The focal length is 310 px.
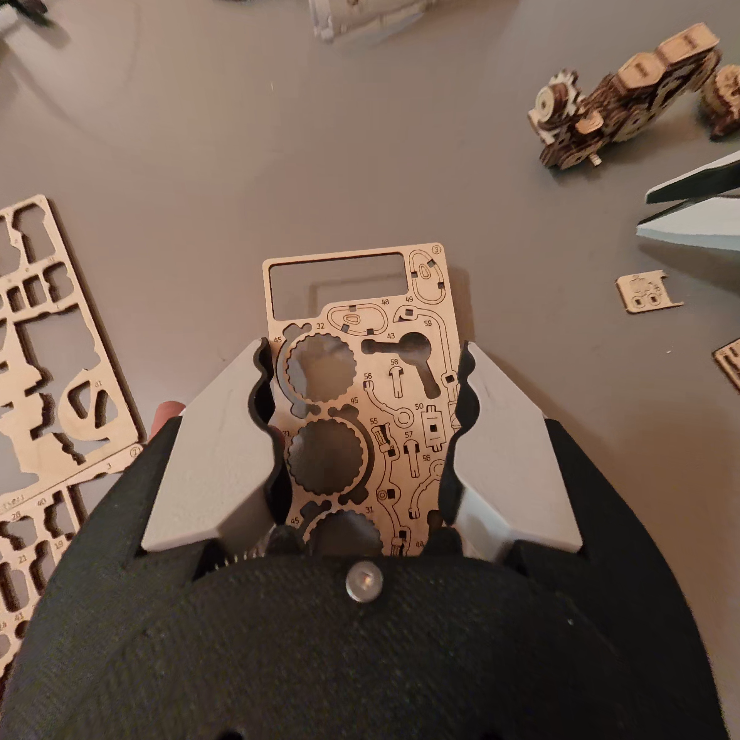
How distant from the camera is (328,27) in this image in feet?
0.69

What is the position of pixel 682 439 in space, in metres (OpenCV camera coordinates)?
(0.157, 0.035, 0.156)

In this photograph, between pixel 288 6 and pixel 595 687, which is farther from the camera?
pixel 288 6

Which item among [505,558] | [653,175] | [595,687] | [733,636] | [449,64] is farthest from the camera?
[449,64]

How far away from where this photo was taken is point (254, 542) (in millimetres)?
68

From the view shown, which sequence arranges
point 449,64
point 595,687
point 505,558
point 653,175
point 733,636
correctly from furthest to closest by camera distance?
point 449,64 > point 653,175 > point 733,636 > point 505,558 > point 595,687

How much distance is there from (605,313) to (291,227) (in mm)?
186

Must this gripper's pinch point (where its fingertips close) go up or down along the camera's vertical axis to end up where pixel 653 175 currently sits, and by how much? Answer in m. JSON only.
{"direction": "up", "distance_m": 0.107}

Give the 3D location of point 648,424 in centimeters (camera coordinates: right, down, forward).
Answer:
(14.2, 2.8, 15.8)

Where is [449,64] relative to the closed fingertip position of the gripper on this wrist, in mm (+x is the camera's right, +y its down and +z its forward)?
(55, -197, 63)

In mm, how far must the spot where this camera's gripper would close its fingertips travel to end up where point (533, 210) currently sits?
134

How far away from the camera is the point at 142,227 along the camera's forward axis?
0.18 m

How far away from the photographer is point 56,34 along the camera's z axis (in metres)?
0.22

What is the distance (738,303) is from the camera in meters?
0.17

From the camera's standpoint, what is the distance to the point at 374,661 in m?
0.04

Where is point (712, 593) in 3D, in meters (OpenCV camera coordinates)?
(0.154, 0.100, 0.139)

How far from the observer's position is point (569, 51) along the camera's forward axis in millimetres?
218

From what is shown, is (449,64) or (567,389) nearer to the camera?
(567,389)

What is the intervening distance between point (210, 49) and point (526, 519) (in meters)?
0.33

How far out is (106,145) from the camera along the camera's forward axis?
0.20 meters

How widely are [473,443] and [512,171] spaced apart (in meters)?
0.19

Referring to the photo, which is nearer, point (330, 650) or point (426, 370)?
point (330, 650)

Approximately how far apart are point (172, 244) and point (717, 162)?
0.927 ft

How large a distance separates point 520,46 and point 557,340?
0.22 m

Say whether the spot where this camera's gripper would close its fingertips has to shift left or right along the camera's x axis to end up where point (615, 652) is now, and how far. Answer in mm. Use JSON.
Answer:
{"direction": "right", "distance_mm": 36}

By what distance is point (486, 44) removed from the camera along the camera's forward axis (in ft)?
0.72

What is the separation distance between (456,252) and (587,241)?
78mm
